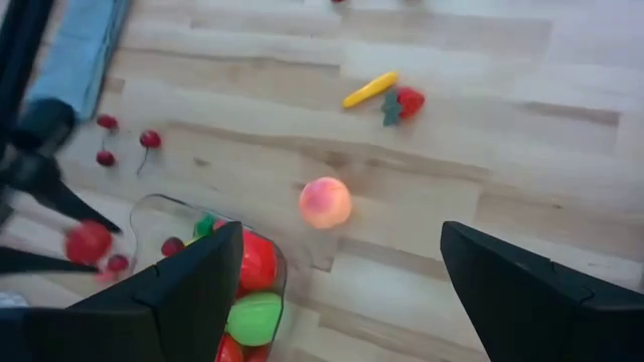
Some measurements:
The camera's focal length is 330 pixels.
- Before grasping, the arm should get the shiny red ball at column 151, row 139 into the image centre. Should the camera yaw left or right?
= left
- If this photo were printed across a two-page spread, which page would the shiny red ball at column 151, row 139 be on, right or left?
= left
